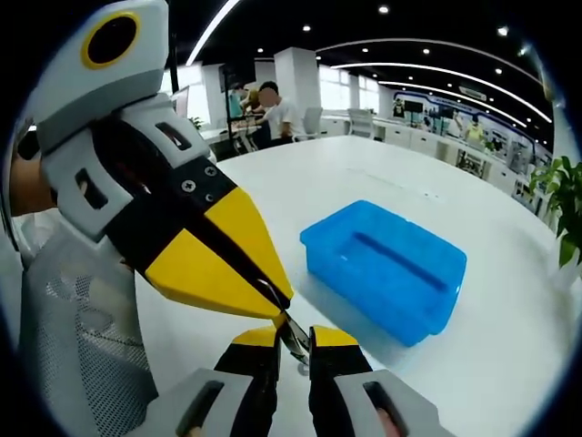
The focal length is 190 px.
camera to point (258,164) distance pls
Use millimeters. Point (258,164) sits about 608 millimeters away.
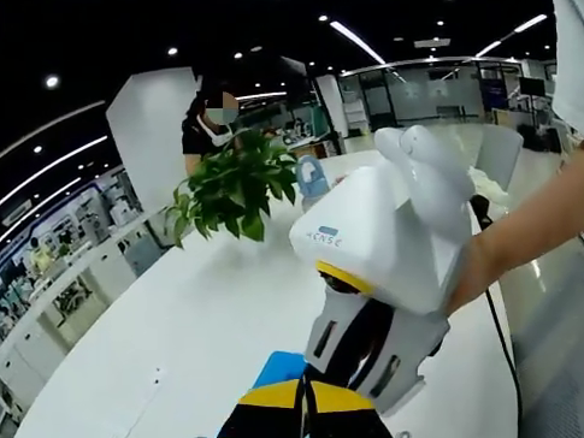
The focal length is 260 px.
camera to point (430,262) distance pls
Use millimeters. Point (430,262) sits about 91 millimeters away.
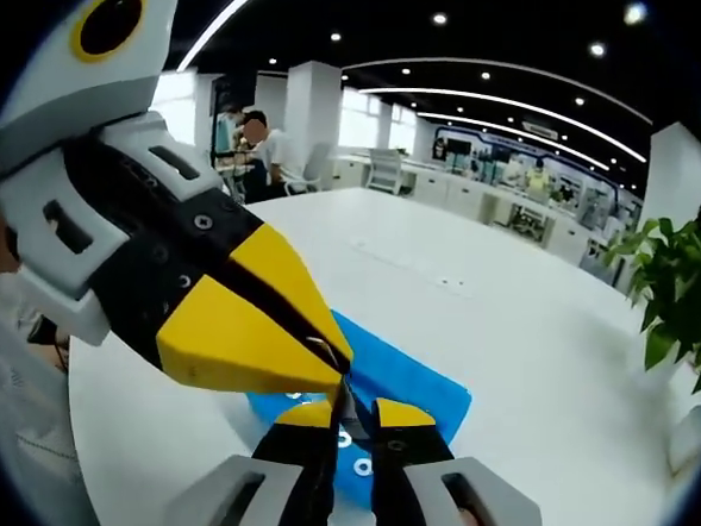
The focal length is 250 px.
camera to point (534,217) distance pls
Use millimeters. Point (534,217) sits about 3412 millimeters away.
